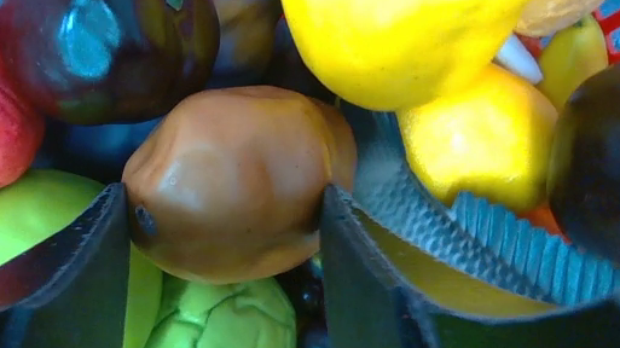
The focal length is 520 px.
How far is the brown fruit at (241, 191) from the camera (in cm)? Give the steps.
Actual span ≈ 5.2 cm
Edge pixels: (231, 88), (250, 279)
Apparent span = √((250 − 231)² + (279 − 88)²) = 192 px
Distance = focal length × actual span ÷ apparent span = 520 × 5.2 ÷ 192 = 14.1 cm
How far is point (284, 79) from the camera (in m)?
0.198
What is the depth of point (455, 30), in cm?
12.9
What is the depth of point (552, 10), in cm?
17.5
